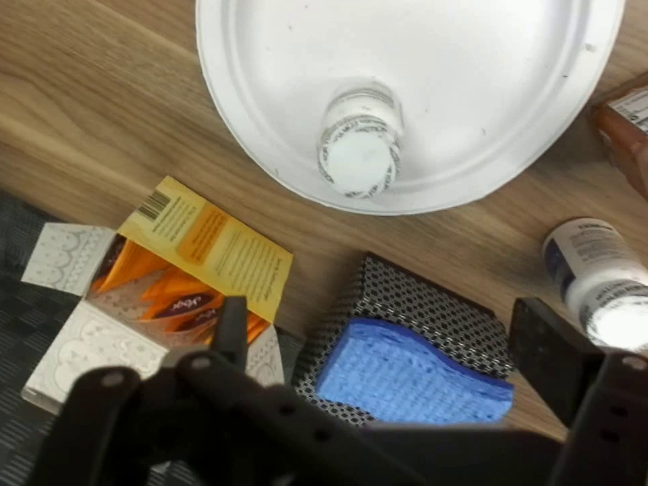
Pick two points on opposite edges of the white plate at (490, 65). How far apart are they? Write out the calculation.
Actual size ≈ 20.4 cm
Opposite edges: (217, 107), (582, 107)
Size in the image = 582 - 217 = 365 px
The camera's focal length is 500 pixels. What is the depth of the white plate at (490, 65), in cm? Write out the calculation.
Depth = focal length · actual size / size in the image = 500 · 20.4 / 365 = 27.9 cm
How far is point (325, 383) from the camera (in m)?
0.326
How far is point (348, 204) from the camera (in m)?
0.322
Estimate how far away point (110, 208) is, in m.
0.383
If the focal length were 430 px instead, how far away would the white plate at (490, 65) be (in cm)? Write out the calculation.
Depth = focal length · actual size / size in the image = 430 · 20.4 / 365 = 24.0 cm
